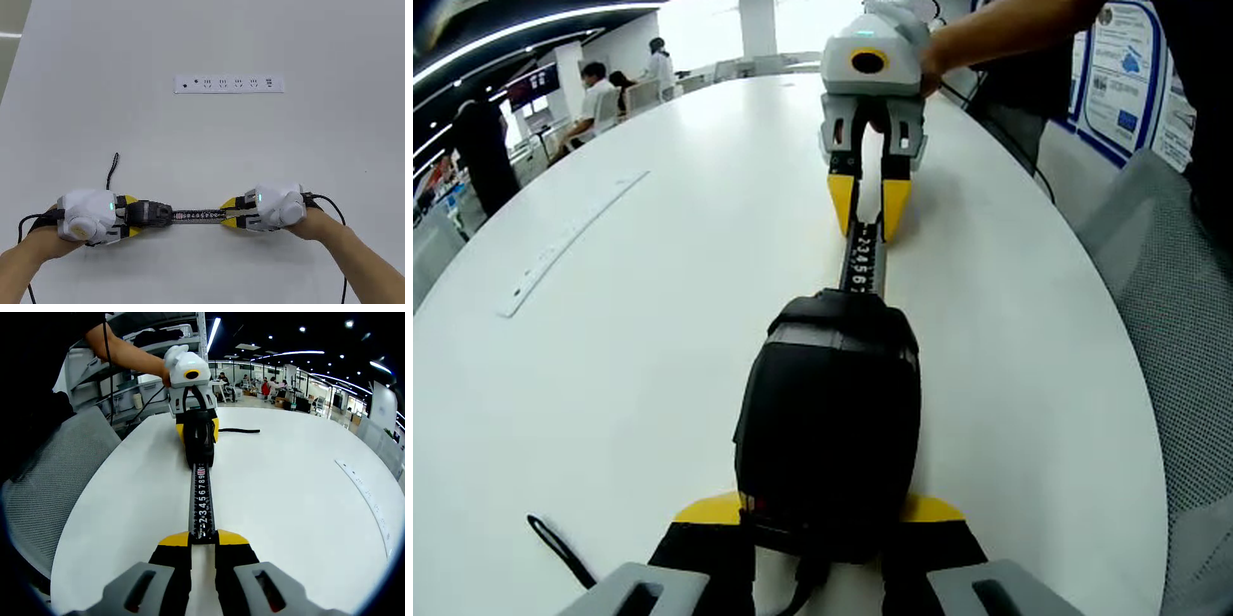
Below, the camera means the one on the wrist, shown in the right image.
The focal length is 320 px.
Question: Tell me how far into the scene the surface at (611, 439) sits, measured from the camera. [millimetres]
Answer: From where the picture was taken, the surface at (611, 439) is about 141mm away.

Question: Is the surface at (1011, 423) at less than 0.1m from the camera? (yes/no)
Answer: No

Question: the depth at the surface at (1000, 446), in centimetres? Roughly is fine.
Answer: The surface at (1000, 446) has a depth from the camera of 14cm.

